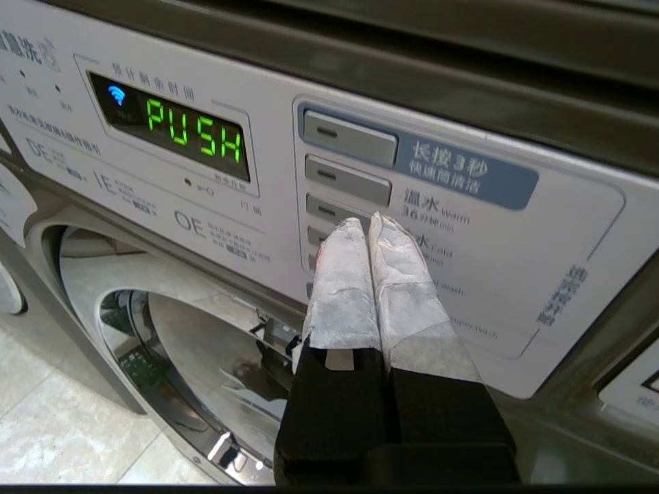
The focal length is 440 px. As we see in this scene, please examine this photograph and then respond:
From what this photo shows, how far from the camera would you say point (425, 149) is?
10.9cm

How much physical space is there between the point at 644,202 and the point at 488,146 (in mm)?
34

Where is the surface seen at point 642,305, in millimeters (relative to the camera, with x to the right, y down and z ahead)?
(78, 15, 108)

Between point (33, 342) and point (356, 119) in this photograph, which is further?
point (33, 342)

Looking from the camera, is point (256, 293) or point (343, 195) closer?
point (343, 195)

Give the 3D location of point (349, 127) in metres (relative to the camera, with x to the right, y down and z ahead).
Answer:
(0.005, -0.031, 0.116)

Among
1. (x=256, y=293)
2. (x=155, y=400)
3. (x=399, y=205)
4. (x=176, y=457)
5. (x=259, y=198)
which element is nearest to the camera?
(x=399, y=205)

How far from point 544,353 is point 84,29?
0.578 ft

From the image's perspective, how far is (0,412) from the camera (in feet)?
3.35

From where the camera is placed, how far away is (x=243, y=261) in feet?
0.62

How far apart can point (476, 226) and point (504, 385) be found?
71 mm

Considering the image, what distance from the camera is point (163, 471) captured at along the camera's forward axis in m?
0.94

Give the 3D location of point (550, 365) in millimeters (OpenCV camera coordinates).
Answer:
(70, 38, 140)

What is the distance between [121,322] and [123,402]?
0.59 metres

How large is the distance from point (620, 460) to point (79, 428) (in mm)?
1133

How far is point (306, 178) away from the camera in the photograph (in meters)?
0.14

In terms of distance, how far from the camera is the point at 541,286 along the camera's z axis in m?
0.12

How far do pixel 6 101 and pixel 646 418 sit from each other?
10.82 inches

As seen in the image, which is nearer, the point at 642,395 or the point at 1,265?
the point at 642,395

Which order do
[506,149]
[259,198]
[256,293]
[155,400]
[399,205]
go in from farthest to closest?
[155,400] > [256,293] > [259,198] > [399,205] > [506,149]

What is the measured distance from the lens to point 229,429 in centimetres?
57.3

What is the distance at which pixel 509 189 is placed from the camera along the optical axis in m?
0.10

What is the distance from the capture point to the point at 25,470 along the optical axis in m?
0.94
